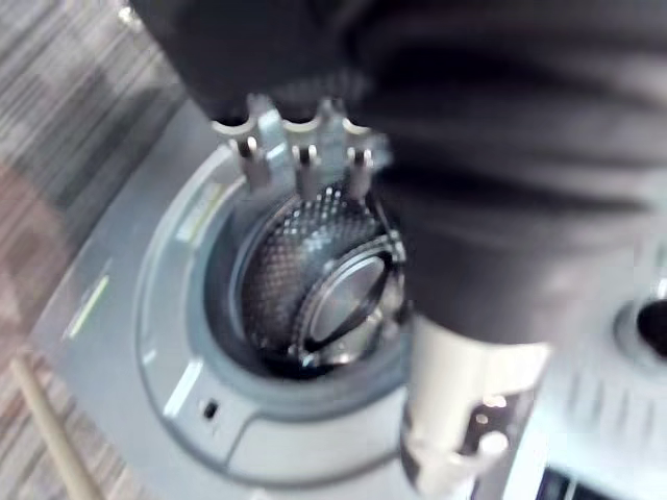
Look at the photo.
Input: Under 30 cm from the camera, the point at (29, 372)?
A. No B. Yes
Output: A
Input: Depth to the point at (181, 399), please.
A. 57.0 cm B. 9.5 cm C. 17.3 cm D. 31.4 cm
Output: D
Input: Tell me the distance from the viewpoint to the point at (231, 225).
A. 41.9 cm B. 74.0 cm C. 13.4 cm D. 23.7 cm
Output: A
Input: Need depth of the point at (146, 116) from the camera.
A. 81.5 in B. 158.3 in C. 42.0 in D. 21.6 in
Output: D
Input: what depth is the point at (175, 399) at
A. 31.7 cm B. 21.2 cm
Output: A
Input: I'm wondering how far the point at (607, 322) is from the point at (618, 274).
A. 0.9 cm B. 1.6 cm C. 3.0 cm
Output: C
